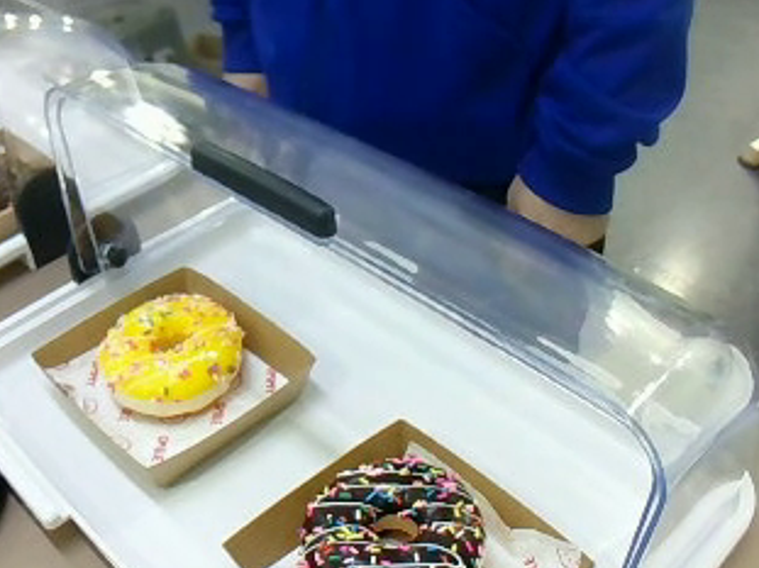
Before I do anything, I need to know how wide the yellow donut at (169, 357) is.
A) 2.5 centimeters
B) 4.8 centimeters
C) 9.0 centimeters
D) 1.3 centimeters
C)
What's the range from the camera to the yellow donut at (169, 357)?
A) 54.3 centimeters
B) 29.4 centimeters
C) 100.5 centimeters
A)
